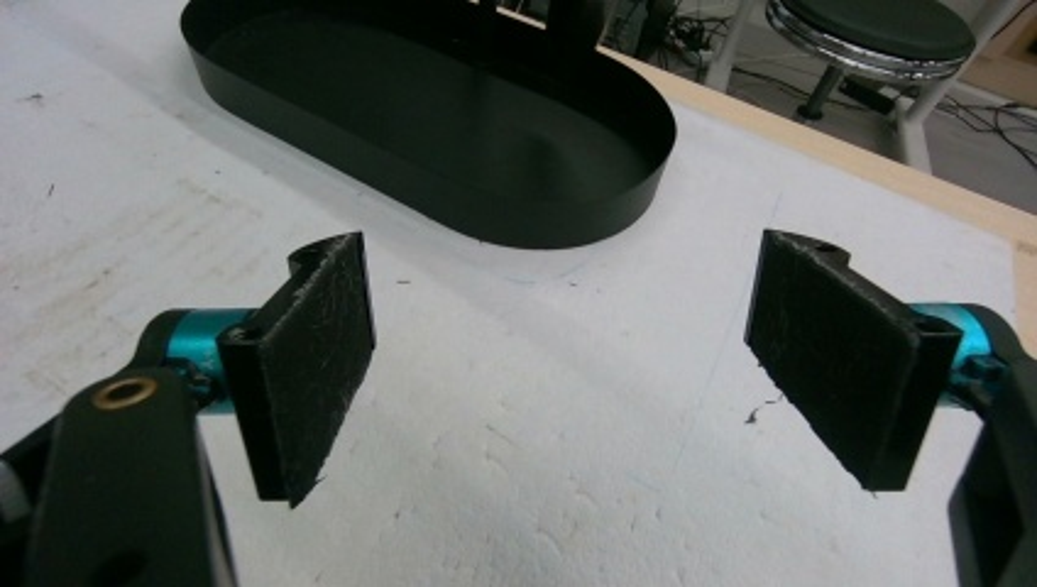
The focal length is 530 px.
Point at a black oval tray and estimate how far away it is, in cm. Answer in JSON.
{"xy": [473, 111], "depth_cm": 31.8}
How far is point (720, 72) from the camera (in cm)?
161.7
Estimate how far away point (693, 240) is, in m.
0.268
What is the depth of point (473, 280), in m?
0.235
